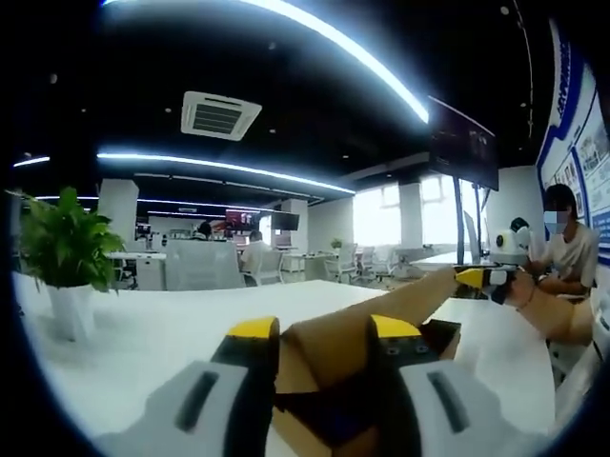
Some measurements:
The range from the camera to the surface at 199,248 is 104 cm.
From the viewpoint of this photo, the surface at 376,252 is 438 cm away.
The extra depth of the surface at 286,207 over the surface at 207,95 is 409 cm.
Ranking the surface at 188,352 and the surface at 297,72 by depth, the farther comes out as the surface at 297,72.
